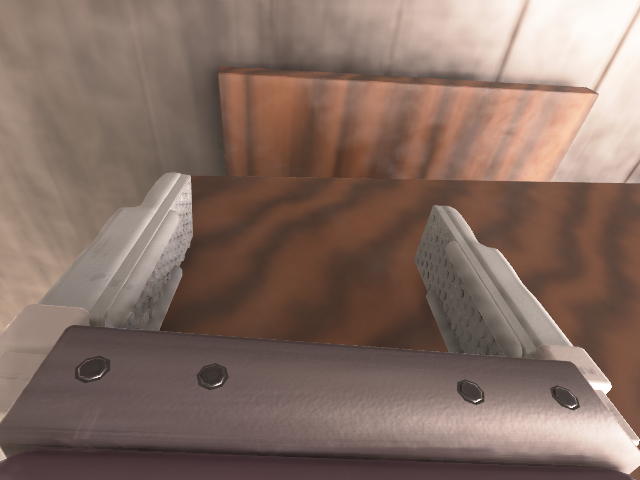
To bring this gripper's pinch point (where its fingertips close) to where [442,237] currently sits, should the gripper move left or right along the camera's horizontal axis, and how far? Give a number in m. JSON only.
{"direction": "right", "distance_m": 0.049}

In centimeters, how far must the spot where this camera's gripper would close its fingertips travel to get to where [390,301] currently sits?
5.3

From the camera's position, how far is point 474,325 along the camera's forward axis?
11.1cm

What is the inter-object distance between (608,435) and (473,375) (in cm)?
2.2

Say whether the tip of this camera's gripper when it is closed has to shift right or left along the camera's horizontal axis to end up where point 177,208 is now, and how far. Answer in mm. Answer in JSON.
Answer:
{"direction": "left", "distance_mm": 44}

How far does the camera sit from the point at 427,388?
0.063m

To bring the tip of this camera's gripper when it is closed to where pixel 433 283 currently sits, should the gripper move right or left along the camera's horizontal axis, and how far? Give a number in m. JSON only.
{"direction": "right", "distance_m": 0.047}

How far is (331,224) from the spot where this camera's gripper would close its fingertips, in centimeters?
5.7

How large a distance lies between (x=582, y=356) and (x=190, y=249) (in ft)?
0.526

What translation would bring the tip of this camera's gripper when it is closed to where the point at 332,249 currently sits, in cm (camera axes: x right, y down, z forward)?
(1.0, 1.3, 4.1)

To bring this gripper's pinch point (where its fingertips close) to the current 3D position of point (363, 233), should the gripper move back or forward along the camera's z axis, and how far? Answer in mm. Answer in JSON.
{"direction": "forward", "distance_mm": 53}

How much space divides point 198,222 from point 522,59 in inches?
17.69

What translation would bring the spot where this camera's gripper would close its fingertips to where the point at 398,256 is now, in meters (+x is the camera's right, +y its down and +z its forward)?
(0.044, 0.017, 0.041)

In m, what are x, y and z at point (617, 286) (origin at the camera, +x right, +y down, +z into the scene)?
(0.152, 0.024, 0.191)

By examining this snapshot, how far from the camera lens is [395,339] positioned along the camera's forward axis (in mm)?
155

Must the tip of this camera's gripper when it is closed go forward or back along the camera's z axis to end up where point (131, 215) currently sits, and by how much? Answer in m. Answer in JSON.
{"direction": "back", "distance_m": 0.044}

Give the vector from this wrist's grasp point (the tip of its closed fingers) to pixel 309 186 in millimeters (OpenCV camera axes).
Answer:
(-3, -26, 85)

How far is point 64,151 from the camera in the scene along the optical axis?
464mm

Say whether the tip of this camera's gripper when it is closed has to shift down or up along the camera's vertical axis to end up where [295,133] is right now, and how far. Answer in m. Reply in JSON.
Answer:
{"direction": "up", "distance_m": 0.118}

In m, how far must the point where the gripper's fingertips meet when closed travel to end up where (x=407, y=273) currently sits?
0.062
